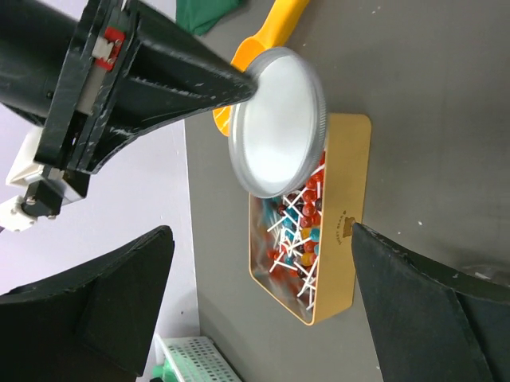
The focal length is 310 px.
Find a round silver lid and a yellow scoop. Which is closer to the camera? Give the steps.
Round silver lid: at (276, 138), depth: about 19.1 cm
Yellow scoop: at (285, 12), depth: about 28.6 cm
Comparison: 19.1 < 28.6
Closer to the camera: round silver lid
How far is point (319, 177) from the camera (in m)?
0.304
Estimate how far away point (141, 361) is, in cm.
11.1
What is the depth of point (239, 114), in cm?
21.3
